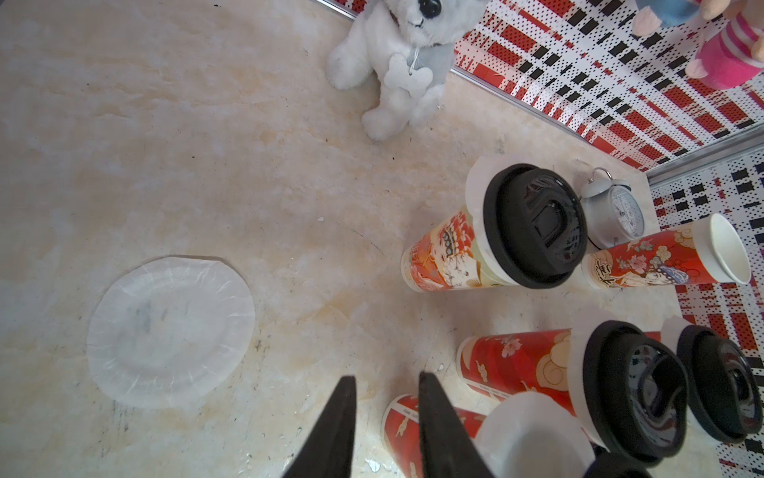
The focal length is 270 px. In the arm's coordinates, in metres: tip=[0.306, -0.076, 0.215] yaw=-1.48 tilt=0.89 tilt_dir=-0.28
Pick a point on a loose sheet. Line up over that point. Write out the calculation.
Loose sheet: pixel (170, 331)
Spot straight below the gripper: (304, 356)
Error right in the image ~ -0.117 m
Error up in the image ~ 0.022 m
Image right, in the arm's axes = (cos(yaw), sin(yaw)) = (cos(-1.48), sin(-1.48)) = (0.091, -0.996)
Image up, in the arm's axes = (-sin(yaw), cos(yaw)) = (0.996, 0.091)
Move = error right * image right + error up * image up = -0.117 * (0.091, -0.996) + 0.022 * (0.996, 0.091) = (0.011, 0.119) m
New position = tip + move = (0.306, -0.076) + (0.011, 0.119) = (0.317, 0.043) m
Distance to move = sqrt(0.011**2 + 0.119**2) = 0.120 m
Lined up before moving (within 0.02 m)? 0.120 >= 0.02, so no
